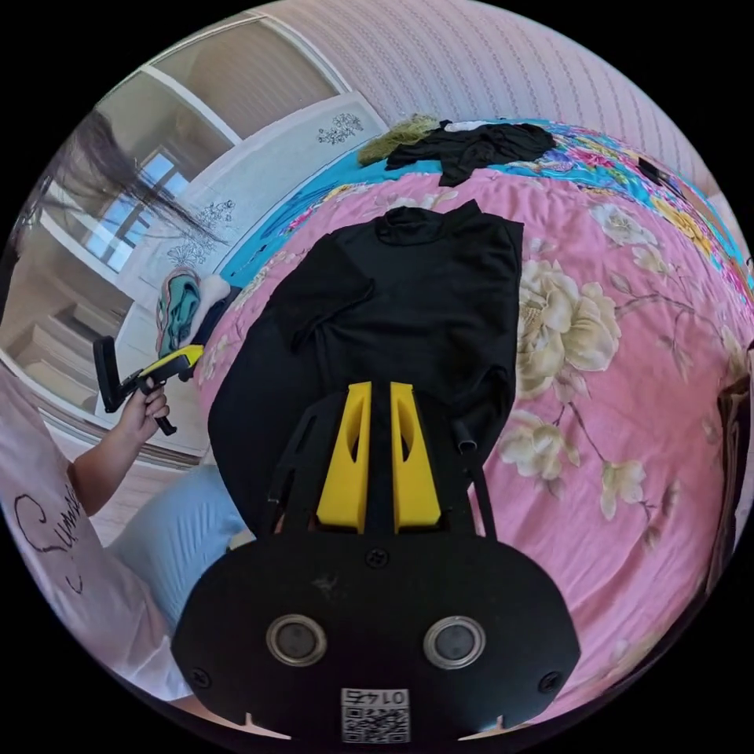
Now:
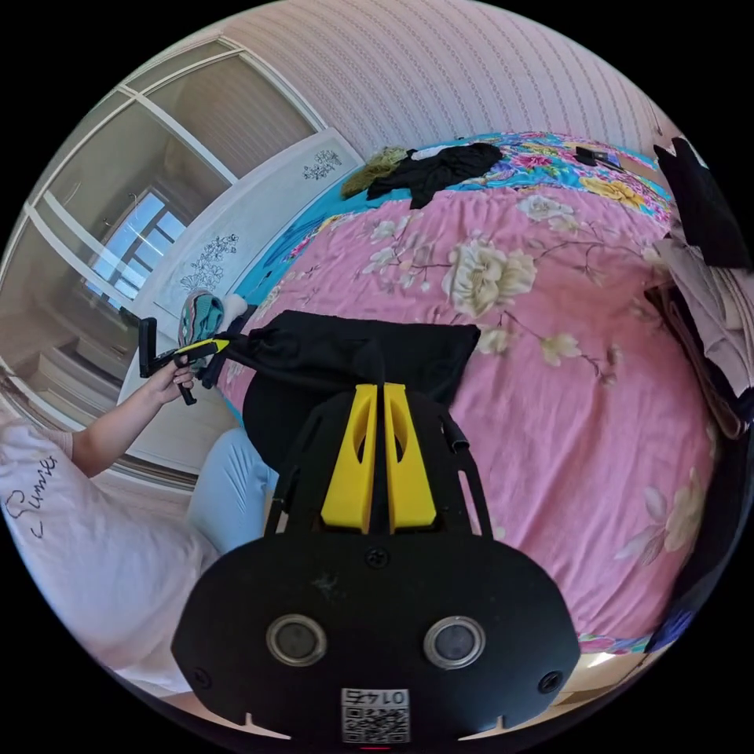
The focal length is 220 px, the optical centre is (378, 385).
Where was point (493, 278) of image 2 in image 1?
[558, 327]
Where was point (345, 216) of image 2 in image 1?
[356, 186]
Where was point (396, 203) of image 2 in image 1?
[420, 177]
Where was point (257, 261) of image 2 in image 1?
[254, 231]
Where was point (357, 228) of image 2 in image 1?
[367, 203]
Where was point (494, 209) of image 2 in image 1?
[558, 208]
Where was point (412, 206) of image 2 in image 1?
[442, 183]
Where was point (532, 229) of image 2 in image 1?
[611, 255]
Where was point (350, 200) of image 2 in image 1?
[367, 169]
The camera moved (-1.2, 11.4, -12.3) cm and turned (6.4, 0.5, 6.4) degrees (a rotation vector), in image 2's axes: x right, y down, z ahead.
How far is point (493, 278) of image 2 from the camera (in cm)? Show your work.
Same point in image 1: (558, 327)
Lens distortion: too large to triangulate
Depth ≈ 30.7 cm
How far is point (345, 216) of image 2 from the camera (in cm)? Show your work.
Same point in image 1: (356, 186)
Lens distortion: too large to triangulate
Depth ≈ 75.9 cm
